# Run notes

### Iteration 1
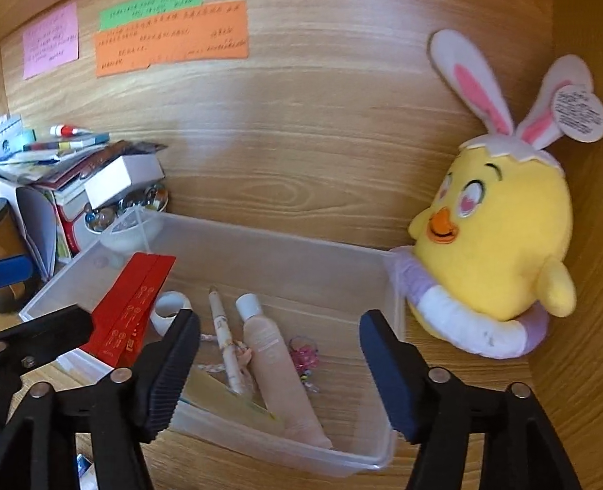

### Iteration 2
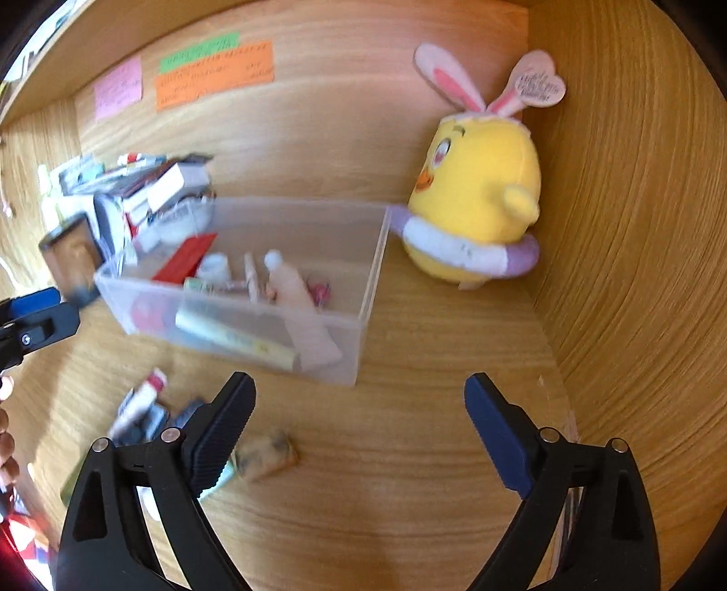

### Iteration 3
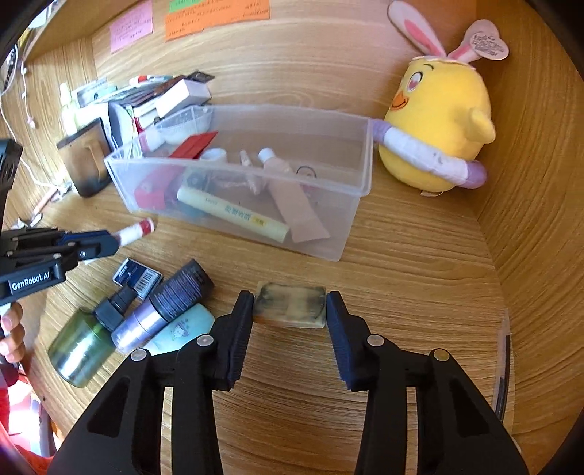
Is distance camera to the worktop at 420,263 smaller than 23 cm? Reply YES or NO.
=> YES
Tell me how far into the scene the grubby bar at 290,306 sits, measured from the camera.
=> 11.6 cm or so.
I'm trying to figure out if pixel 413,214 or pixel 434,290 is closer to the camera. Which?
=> Closer: pixel 434,290
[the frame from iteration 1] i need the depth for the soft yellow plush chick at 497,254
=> Roughly 16.9 cm.
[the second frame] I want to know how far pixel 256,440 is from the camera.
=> Its depth is about 15.2 cm.
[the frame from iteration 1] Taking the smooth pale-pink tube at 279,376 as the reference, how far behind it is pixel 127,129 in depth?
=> It's 11.1 cm deeper.
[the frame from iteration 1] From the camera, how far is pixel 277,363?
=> It's roughly 20.8 cm from the lens.
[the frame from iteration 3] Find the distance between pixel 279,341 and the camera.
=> Estimated at 13.6 cm.
